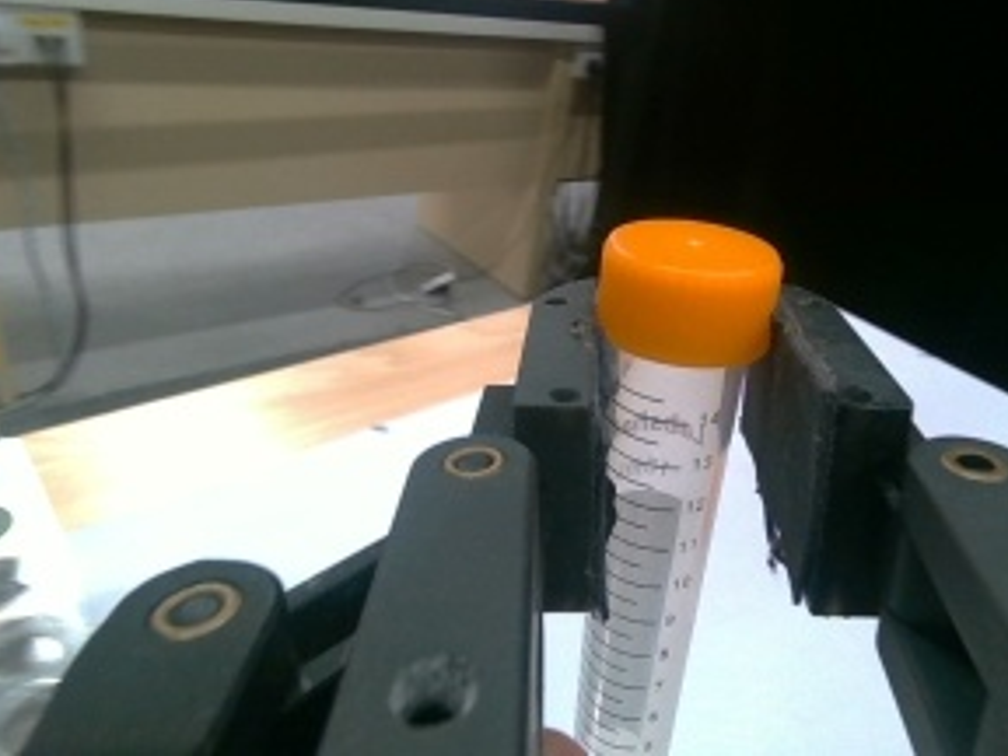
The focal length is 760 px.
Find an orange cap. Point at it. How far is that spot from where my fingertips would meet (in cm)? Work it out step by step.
Where the fingertips would meet: pixel (667, 379), depth ≈ 11.2 cm
Orange cap: pixel (687, 274), depth ≈ 8.9 cm
Ahead = object depth − fingertip depth = 8.9 − 11.2 = -2.3 cm
Right of the fingertips ≈ 0.0 cm
Down from the fingertips ≈ -1.4 cm
Straight-line distance = √(ahead² + right² + down²) = √((-2.3)² + 0.0² + (-1.4)²) = 2.7 cm
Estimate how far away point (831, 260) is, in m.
1.344
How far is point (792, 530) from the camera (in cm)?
8.7
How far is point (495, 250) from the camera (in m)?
2.094
